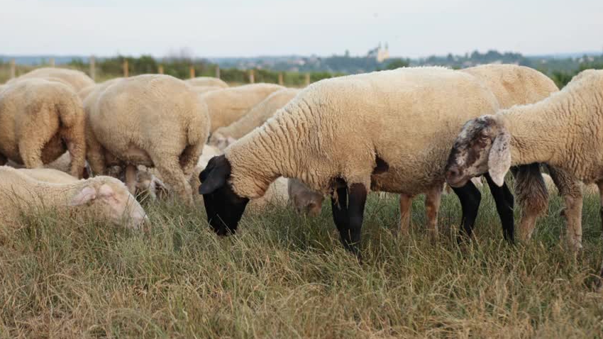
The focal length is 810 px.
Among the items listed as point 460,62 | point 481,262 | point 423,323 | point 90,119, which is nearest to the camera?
point 423,323

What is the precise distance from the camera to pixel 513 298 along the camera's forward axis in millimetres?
4743

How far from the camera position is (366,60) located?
61.9m

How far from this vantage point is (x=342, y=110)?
601cm

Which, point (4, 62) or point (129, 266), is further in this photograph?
point (4, 62)

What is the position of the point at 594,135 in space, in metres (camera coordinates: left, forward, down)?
(-1.96, 5.29, -0.23)

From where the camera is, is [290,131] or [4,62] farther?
[4,62]

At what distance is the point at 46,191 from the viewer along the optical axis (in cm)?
743

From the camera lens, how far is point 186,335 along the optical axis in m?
4.63

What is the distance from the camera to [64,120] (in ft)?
31.0

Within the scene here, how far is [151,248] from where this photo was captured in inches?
239

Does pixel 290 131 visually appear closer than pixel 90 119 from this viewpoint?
Yes

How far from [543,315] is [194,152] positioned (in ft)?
17.6

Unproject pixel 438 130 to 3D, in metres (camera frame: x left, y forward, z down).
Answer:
(-1.02, 5.95, -0.29)

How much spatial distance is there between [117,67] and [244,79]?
18.4 feet

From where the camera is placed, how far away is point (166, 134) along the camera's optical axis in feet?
29.1

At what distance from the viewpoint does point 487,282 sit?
5053 mm

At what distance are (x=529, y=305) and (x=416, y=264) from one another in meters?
0.97

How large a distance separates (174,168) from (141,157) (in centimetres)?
55

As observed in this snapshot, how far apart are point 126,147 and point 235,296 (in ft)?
14.5

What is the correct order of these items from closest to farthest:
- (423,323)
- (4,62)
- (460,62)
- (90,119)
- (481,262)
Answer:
1. (423,323)
2. (481,262)
3. (90,119)
4. (460,62)
5. (4,62)

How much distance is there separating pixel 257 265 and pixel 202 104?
386 cm

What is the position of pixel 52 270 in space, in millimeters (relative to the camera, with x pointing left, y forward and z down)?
(1792, 5922, 731)
